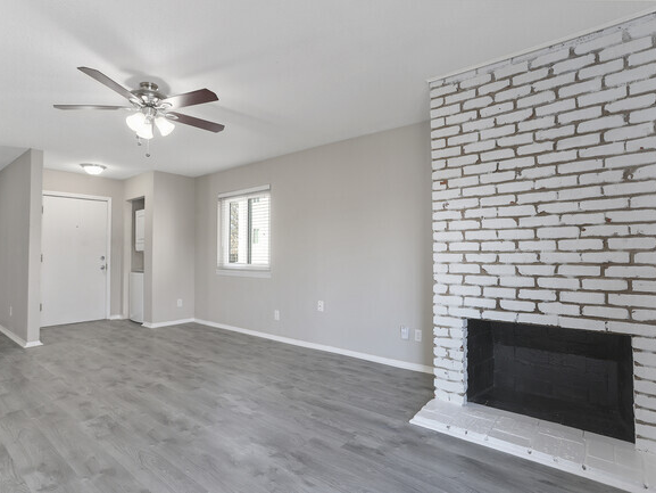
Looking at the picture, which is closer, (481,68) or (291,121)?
(481,68)

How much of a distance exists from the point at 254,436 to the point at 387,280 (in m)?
2.02

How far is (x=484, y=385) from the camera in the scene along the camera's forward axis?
9.09 ft

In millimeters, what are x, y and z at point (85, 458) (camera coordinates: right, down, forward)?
(-1371, 1196, 2031)

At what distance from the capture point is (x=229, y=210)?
5685mm

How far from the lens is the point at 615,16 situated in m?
2.07

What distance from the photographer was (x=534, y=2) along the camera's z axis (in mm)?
1968

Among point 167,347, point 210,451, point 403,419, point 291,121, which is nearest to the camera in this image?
point 210,451

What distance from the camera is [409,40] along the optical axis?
7.53 ft

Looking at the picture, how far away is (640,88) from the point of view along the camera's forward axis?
2.05 meters

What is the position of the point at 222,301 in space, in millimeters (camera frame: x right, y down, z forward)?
(-1657, 854, 5622)

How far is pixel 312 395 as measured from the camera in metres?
2.92

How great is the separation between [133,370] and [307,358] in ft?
5.74

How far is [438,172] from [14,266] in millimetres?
5566

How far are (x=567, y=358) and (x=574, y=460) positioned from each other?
2.34 feet

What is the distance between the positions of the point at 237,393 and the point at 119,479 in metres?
1.19

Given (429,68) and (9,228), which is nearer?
(429,68)

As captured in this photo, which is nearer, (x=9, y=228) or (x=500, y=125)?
(x=500, y=125)

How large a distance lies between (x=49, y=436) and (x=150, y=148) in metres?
3.32

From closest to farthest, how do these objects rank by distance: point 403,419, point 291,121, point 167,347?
1. point 403,419
2. point 291,121
3. point 167,347

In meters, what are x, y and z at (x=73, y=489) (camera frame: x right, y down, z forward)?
(-1.25, 1.19, 1.76)

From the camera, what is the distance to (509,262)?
244 cm

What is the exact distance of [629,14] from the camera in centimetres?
205
